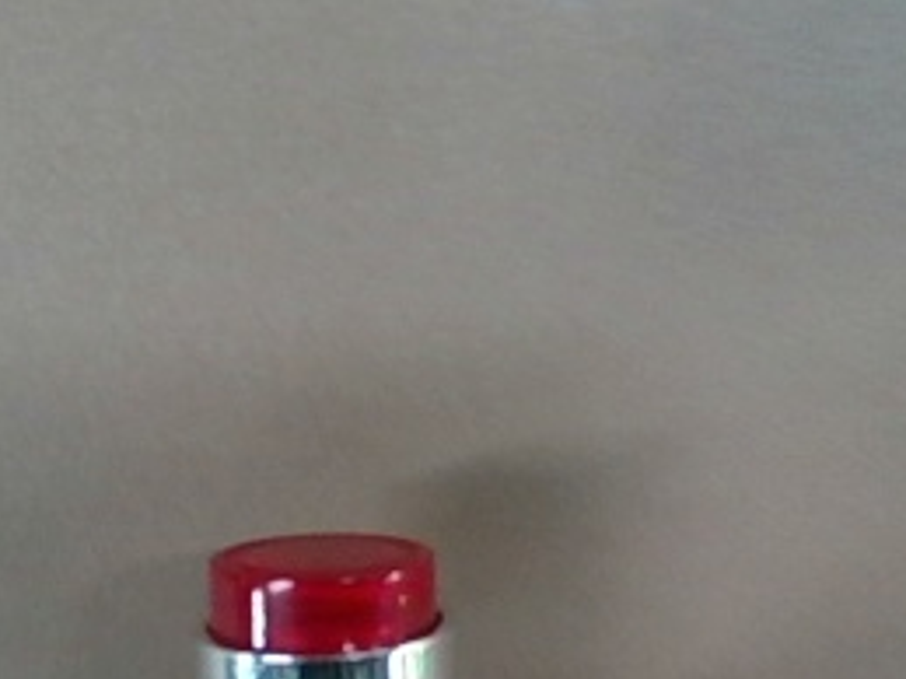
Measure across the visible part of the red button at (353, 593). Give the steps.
Actual span ~ 2.3 cm
Edges: (211, 593), (435, 593)
Span in the image = 435 - 211 = 224 px
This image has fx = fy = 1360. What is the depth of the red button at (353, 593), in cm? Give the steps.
Depth = focal length * actual span / span in the image = 1360 * 2.3 / 224 = 14.0 cm
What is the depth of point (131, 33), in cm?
15.7
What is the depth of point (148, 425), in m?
0.167
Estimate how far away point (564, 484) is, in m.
0.169
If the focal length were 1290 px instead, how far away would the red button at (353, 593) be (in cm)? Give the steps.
Depth = focal length * actual span / span in the image = 1290 * 2.3 / 224 = 13.2 cm
